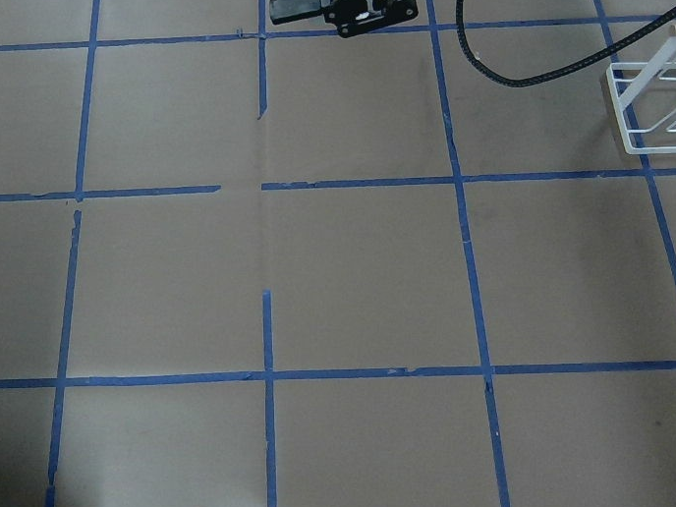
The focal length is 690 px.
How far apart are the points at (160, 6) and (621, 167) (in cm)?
66.6
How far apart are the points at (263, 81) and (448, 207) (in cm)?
30.1
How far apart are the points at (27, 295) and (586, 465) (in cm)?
66.3
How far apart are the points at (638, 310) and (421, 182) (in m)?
0.288
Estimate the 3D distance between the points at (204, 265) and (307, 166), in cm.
18.8
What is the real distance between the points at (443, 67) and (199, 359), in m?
0.512
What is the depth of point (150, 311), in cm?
82.7
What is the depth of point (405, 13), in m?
0.493
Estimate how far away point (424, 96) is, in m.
0.927
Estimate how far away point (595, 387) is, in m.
0.765
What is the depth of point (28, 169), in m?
0.913
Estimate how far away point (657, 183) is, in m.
0.859
